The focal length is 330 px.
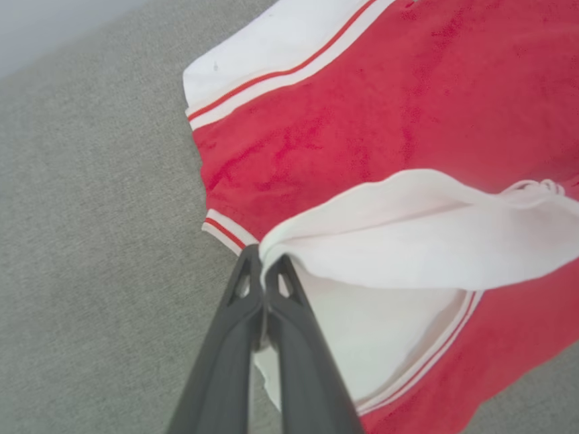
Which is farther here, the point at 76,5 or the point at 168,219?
the point at 76,5

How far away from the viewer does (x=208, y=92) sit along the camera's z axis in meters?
0.237

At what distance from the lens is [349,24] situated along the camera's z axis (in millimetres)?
240

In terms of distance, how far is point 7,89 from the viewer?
0.895 ft

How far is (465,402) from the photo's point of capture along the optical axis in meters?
0.193

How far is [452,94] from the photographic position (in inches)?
8.84

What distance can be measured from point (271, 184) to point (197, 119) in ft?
0.248

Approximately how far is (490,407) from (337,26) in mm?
267

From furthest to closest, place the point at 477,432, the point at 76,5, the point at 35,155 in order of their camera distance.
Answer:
the point at 76,5
the point at 35,155
the point at 477,432

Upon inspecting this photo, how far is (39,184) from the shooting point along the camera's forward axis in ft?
0.787

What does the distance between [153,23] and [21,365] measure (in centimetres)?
28.5

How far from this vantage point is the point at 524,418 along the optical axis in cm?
19.2

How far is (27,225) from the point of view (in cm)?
23.3

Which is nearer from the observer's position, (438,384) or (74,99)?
(438,384)

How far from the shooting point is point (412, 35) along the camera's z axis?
239 mm

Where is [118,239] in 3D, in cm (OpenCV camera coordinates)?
(-11.9, 1.6, 22.2)

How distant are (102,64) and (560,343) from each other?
0.384m

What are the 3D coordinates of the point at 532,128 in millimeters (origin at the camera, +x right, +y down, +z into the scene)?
(156, -57, 215)

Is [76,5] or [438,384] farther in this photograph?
[76,5]

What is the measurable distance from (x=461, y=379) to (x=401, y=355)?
0.129ft

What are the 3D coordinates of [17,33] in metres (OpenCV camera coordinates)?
(-0.308, -0.208, 0.333)

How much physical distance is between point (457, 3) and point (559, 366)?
0.835ft

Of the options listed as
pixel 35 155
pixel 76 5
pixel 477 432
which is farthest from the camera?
pixel 76 5
